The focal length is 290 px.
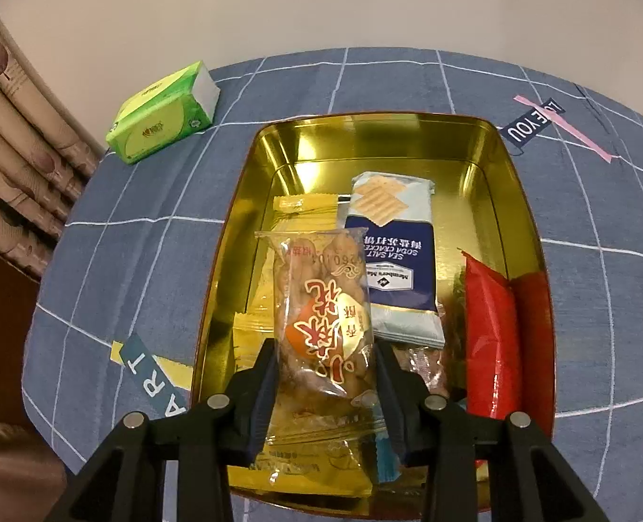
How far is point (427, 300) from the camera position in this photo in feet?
0.444

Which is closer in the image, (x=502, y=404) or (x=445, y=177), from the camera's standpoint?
(x=502, y=404)

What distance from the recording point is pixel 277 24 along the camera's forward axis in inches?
12.27

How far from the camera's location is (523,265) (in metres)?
0.141

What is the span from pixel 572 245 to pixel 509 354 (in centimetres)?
12.6

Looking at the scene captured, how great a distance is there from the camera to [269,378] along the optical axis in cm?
9.5

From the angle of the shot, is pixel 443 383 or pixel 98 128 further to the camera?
pixel 98 128

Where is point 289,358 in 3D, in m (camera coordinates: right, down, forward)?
(-0.013, 0.038, 0.108)

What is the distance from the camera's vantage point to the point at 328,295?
11.7cm

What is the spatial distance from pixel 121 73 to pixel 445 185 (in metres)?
0.625

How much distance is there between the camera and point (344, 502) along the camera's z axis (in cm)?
10.2

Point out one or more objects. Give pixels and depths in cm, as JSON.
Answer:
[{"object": "red packet", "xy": [492, 335], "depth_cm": 11.3}, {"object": "open gold tin", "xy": [379, 141], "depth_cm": 20.8}, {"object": "green tissue pack", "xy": [163, 120], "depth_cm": 27.0}, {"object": "blue checked cloth", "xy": [142, 274], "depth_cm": 22.4}]

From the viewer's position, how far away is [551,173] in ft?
0.628

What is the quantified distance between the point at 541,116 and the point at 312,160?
26.2cm

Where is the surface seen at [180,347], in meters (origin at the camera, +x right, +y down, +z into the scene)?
(-0.104, 0.063, 0.188)

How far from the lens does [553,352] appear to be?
0.322 ft

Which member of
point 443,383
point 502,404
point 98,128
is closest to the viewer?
point 502,404

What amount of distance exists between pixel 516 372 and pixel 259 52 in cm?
49.1
